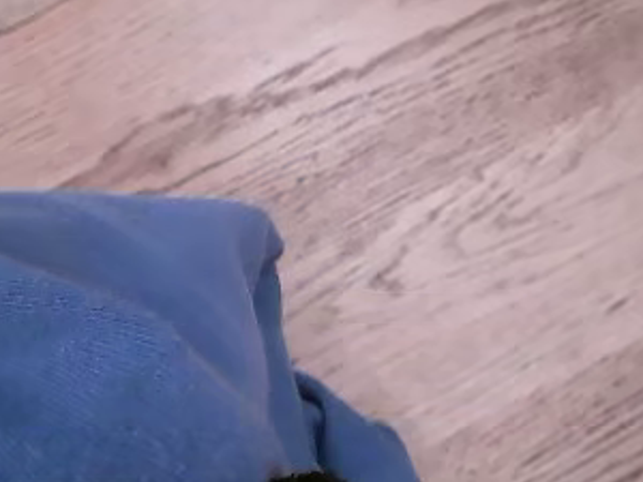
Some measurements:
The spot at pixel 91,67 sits 0.267 meters from the camera.
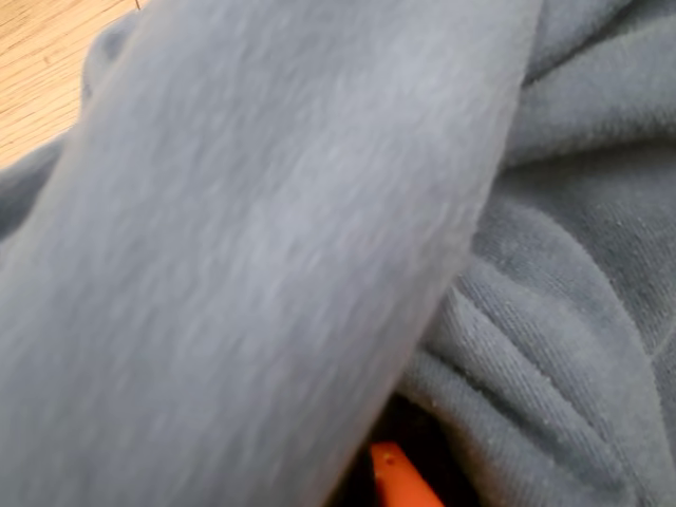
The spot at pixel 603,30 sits 0.077 meters from the camera.
